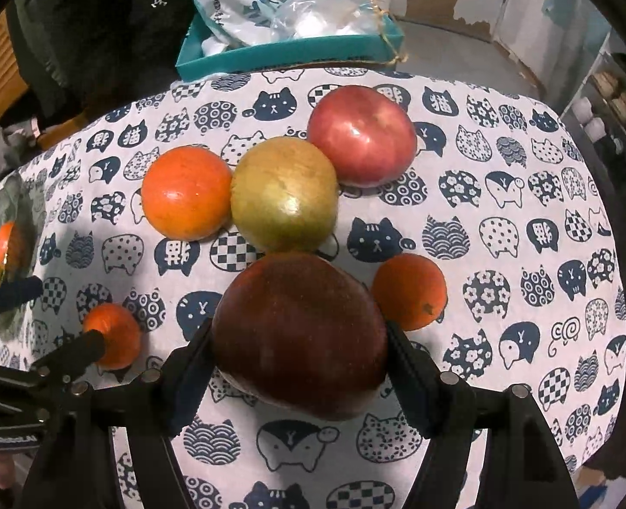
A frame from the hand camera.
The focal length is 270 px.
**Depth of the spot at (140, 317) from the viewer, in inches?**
6.4 in

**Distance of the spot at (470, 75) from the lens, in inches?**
31.5 in

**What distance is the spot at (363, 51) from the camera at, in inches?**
12.2 in

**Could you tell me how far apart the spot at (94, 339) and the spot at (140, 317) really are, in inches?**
2.3 in

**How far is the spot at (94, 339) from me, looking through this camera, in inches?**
4.2 in

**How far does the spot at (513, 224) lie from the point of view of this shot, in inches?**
7.0 in

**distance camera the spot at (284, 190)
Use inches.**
5.0 in

